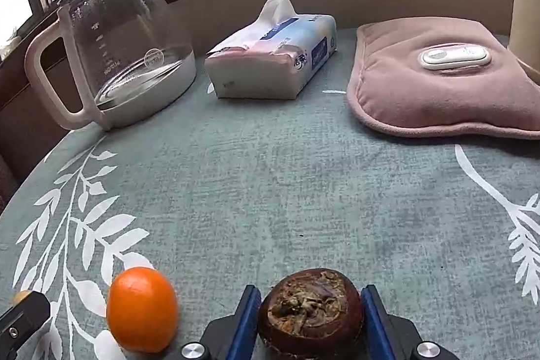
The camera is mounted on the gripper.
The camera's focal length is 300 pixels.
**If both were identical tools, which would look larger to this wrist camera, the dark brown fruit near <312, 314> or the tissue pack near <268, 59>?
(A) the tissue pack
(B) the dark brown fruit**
B

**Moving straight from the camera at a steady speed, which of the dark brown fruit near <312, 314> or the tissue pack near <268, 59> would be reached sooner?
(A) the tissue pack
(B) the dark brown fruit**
B

